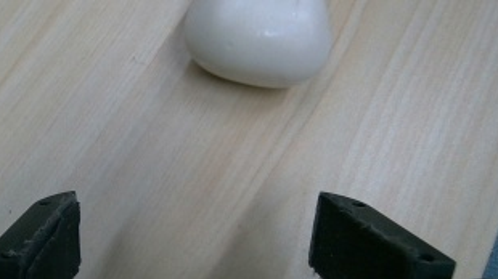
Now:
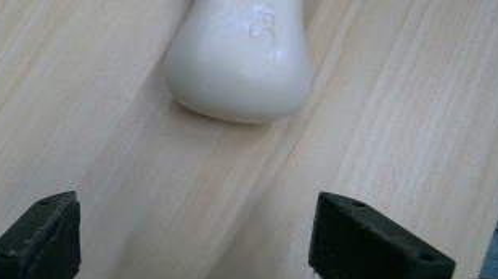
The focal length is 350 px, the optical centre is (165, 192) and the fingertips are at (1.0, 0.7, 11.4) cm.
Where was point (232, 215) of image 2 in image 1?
[245, 181]
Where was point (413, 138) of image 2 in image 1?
[428, 112]
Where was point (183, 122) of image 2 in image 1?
[200, 86]
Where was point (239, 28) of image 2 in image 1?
out of view
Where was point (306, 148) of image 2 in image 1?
[321, 117]
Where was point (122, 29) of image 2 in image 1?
out of view
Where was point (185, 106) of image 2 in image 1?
[203, 68]
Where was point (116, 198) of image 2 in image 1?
[129, 158]
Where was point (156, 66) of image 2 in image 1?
[174, 31]
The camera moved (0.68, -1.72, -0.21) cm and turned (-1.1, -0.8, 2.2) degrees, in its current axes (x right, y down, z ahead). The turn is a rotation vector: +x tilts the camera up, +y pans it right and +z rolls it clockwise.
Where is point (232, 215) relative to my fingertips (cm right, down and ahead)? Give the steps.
In image 1: (245, 181)
Lens distortion: small
Corrected for the turn = (245, 181) rotated by (1.1, 0.8, -2.2) degrees = (250, 171)
Disparity in y = 171 − 215 = -44 px
Pixels from centre = 171 − 192 = -21 px
Depth = (focal length × move down − pixels from centre × move ahead) / disparity = (350 × (-1.72) − (-21) × (-0.21)) / (-44) = (-602 − 4.41) / (-44) = -606.41 / (-44) = 13.8 cm
Right of the camera = (x − centre x) × depth / focal length = (232 − 165) × 13.8 / 350 = 2.6 cm
Down from the camera = (y − centre y) × depth / focal length = (215 − 192) × 13.8 / 350 = 0.9 cm
From the fingertips = (right, down, depth) − fingertips = (2.6, 0.9, 13.8) − (1.0, 0.7, 11.4) = (1.6, 0.2, 2.4) cm
Between the fingers? no
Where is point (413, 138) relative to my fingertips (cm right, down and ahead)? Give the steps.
In image 1: (428, 112)
Lens distortion: small
Corrected for the turn = (428, 112) rotated by (1.1, 0.8, -2.2) degrees = (434, 94)
Disparity in y = 94 − 138 = -44 px
Pixels from centre = 94 − 192 = -98 px
Depth = (focal length × move down − pixels from centre × move ahead) / disparity = (350 × (-1.72) − (-98) × (-0.21)) / (-44) = (-602 − 20.58) / (-44) = -622.58 / (-44) = 14.1 cm
Right of the camera = (x − centre x) × depth / focal length = (413 − 165) × 14.1 / 350 = 10.0 cm
Down from the camera = (y − centre y) × depth / focal length = (138 − 192) × 14.1 / 350 = -2.2 cm
From the fingertips = (right, down, depth) − fingertips = (10.0, -2.2, 14.1) − (1.0, 0.7, 11.4) = (9.0, -2.9, 2.7) cm
Between the fingers? no
